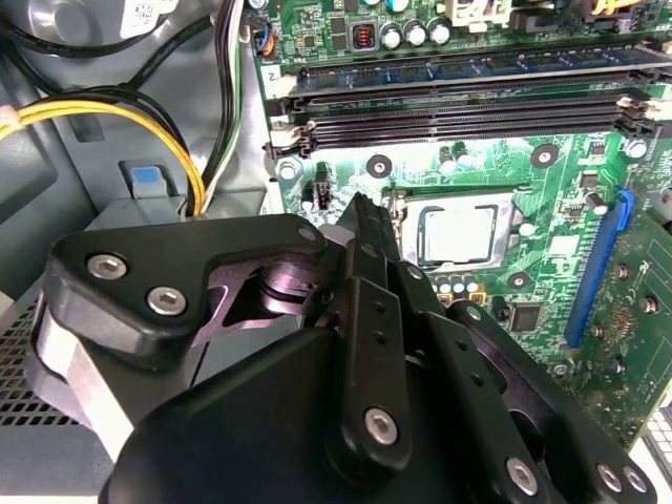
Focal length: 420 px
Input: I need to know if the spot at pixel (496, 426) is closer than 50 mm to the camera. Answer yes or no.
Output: No.
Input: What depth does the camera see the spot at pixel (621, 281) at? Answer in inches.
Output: The camera is 7.7 in from the spot at pixel (621, 281).
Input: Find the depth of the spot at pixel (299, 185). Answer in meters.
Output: Around 0.205 m.
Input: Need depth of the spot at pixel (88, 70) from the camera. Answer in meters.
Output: 0.187 m or so.
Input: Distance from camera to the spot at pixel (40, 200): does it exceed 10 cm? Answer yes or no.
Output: Yes.
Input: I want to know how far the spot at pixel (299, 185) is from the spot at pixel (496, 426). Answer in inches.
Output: I get 6.1 in.
